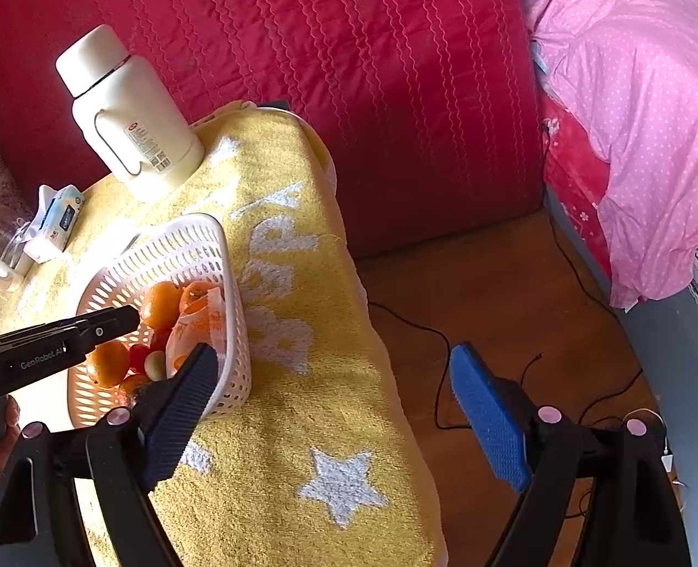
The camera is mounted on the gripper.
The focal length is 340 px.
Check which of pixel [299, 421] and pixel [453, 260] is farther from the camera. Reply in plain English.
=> It's pixel [453, 260].
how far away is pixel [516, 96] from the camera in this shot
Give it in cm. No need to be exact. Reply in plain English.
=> About 78 centimeters.
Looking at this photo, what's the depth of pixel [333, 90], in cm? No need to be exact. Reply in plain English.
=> Estimated at 75 centimeters.
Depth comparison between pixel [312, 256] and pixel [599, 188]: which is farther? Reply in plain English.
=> That would be pixel [599, 188].
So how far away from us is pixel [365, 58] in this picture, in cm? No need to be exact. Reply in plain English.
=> 70 centimeters.
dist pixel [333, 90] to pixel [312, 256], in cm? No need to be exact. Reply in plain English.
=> The distance is about 66 centimeters.
